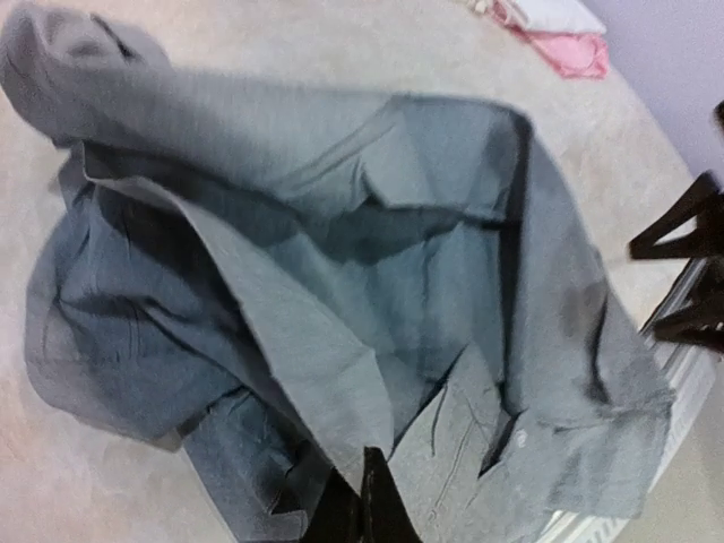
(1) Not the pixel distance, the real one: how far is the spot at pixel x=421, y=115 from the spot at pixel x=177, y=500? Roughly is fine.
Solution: about 278 millimetres
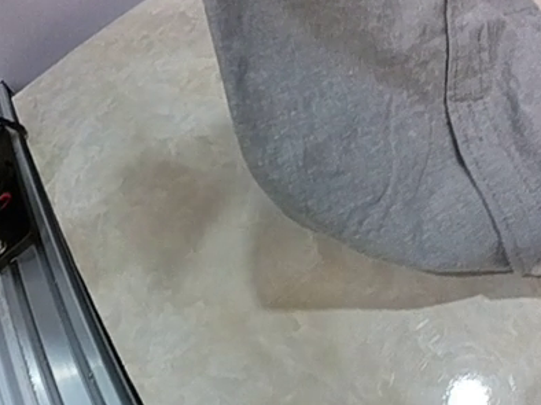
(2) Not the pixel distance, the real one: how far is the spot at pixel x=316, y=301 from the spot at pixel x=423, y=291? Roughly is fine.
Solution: about 62 millimetres
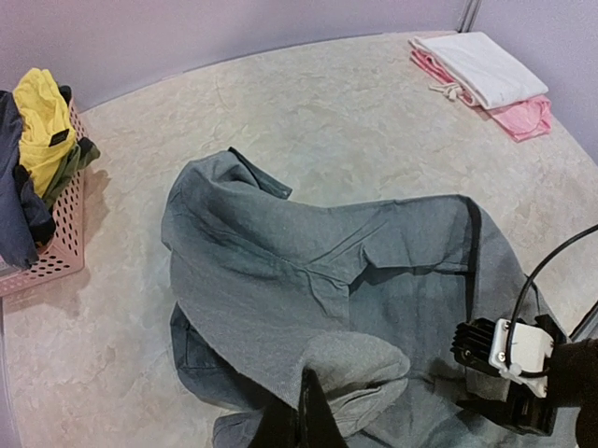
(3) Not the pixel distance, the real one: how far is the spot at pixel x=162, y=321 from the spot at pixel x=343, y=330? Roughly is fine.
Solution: about 196 millimetres
